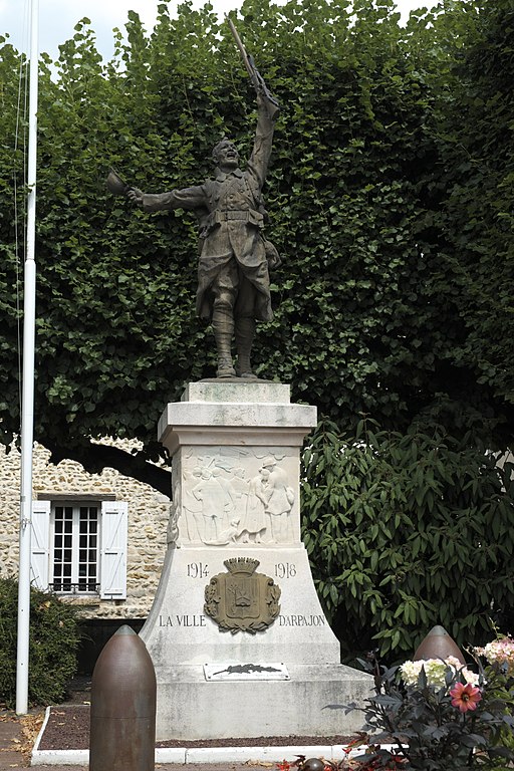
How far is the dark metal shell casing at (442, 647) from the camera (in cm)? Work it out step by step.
Endpoints: (413, 659), (464, 659)
Real span ≈ 22.9 cm
Span in pixels = 464 − 413 = 51 px
Focal length ≈ 1080 px
Distance = focal length × real span ÷ span in pixels = 1080 × 22.9 ÷ 51 = 484.9 cm
